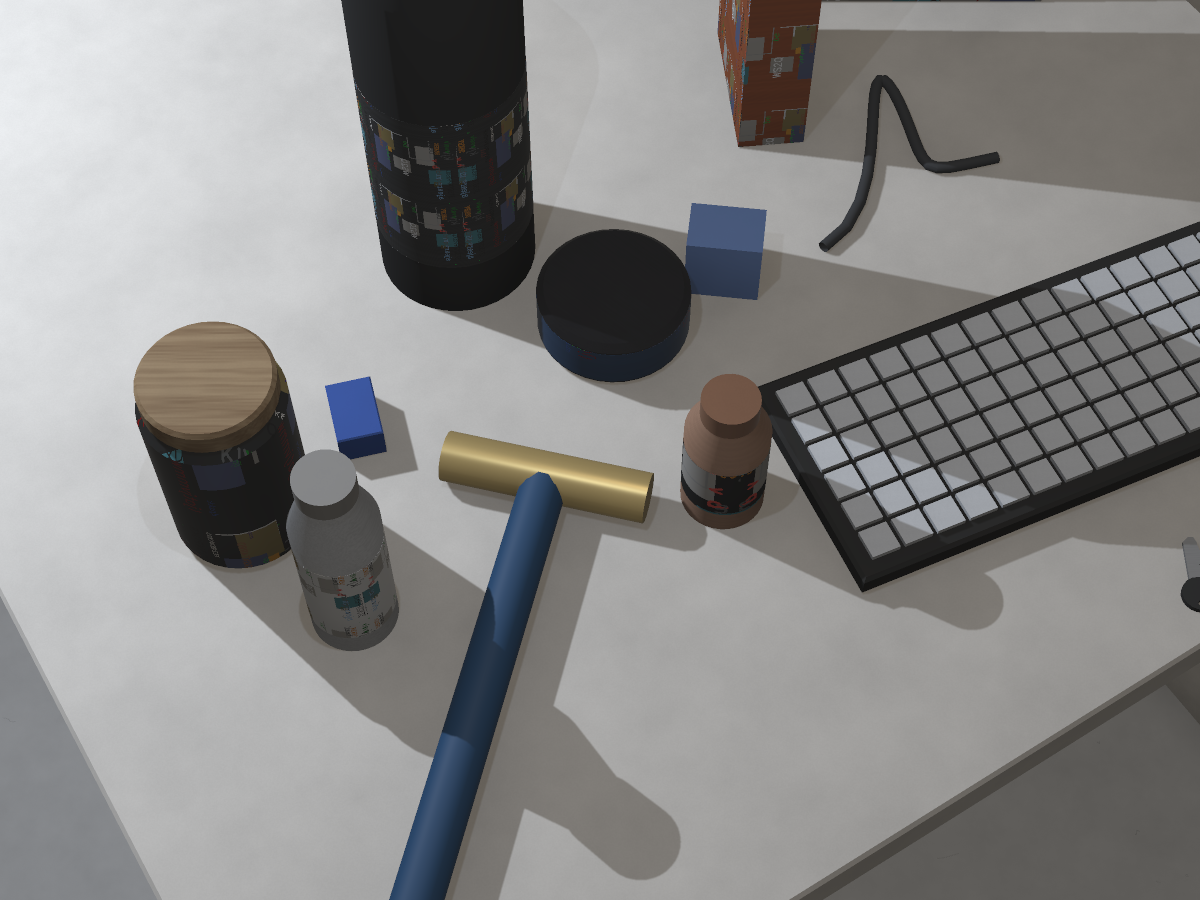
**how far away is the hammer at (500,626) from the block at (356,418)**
~15 centimeters.

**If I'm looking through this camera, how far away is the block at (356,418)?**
~103 centimeters.

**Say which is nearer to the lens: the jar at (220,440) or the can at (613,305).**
The jar.

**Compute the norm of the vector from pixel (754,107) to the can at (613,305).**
~16 centimeters.

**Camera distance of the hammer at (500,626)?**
~96 centimeters.

